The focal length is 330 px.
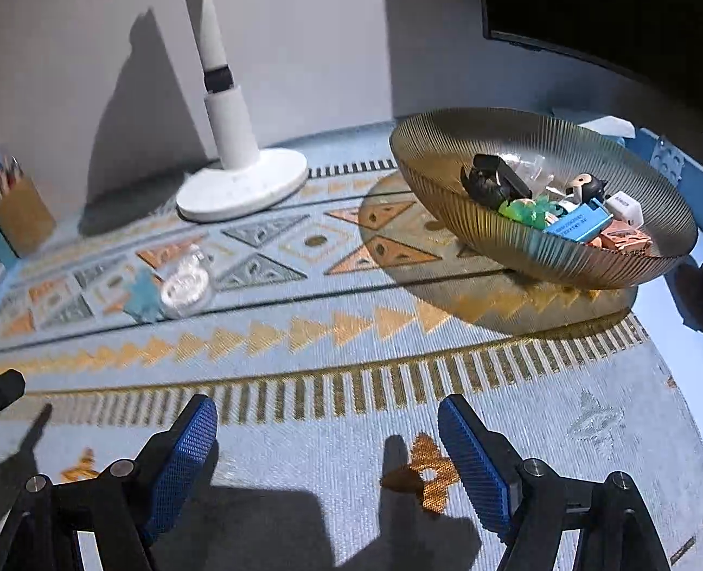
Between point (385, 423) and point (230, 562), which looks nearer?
point (230, 562)

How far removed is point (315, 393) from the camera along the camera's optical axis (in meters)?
0.17

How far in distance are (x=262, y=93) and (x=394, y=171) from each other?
20.5 cm

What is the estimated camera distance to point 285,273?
24.2 centimetres

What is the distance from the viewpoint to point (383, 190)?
32.3 centimetres

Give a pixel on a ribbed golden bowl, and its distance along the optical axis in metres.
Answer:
[566, 262], 0.147 metres

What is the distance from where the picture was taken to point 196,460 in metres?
0.08

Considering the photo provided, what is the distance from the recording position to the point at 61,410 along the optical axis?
16.0cm

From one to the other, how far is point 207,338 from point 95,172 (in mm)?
420

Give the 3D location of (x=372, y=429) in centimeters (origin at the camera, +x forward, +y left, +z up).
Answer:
(15.1, -1.1, -6.9)

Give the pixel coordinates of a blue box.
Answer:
(579, 224)

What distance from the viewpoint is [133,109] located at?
1.141 feet

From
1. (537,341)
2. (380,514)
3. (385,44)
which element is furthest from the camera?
(385,44)

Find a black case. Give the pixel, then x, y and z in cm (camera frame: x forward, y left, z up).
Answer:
(495, 180), at (23.8, -11.4, 8.3)

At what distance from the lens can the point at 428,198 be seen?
0.20 m

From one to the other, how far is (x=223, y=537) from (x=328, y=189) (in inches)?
12.23

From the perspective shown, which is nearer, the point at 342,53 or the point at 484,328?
the point at 484,328

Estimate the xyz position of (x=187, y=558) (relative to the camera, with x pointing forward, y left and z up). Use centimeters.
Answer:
(10.1, 7.3, -12.6)

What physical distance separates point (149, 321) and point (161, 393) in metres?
0.07

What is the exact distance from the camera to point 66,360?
0.639 ft
